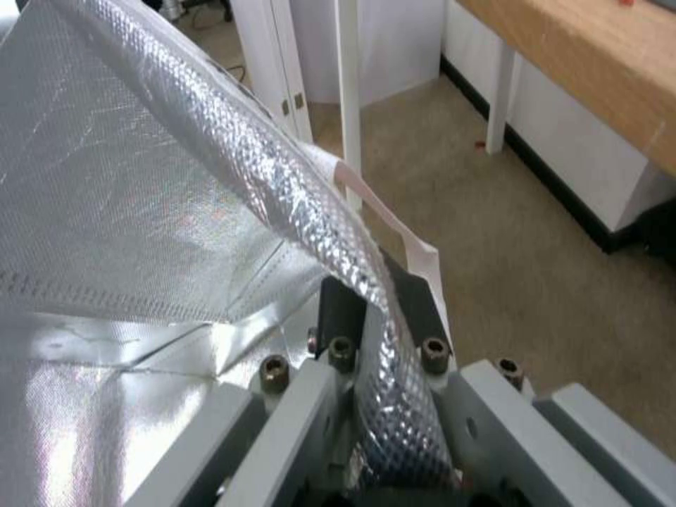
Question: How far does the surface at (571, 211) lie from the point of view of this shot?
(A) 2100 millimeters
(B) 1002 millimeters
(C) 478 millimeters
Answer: B

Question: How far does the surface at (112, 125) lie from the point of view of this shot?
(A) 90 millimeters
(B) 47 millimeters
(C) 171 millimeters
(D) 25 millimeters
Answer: C

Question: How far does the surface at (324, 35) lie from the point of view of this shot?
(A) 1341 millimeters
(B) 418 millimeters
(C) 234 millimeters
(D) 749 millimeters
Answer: A

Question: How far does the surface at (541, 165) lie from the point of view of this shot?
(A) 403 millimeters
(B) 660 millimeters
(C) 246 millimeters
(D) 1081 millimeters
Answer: D

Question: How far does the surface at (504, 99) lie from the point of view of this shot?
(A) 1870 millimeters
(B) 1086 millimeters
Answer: B

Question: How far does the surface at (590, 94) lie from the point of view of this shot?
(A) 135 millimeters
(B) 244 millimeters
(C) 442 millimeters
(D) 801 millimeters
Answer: A

